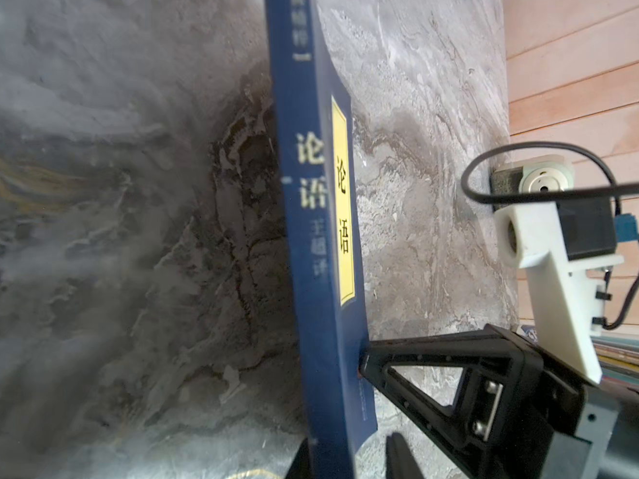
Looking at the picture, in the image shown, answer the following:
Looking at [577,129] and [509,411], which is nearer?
[509,411]

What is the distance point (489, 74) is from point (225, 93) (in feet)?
1.347

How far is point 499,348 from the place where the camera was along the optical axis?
14.1 centimetres

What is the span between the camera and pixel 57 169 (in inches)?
4.06

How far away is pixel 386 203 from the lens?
0.224 metres

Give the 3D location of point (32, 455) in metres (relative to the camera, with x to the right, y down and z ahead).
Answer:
(-0.077, 0.055, 0.092)

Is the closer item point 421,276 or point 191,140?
point 191,140

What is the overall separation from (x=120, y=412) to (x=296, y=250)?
8.6 centimetres

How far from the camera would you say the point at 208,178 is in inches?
5.31

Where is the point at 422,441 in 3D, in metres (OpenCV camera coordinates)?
(0.082, 0.150, 0.240)

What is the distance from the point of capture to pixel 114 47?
0.382 feet

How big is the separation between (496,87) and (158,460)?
20.55 inches

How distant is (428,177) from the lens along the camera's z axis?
0.275 meters

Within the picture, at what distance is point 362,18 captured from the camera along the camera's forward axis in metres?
0.217

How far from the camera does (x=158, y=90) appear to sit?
0.410 ft

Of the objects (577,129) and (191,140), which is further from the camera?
(577,129)

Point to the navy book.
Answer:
(316, 269)

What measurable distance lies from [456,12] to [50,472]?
434 millimetres
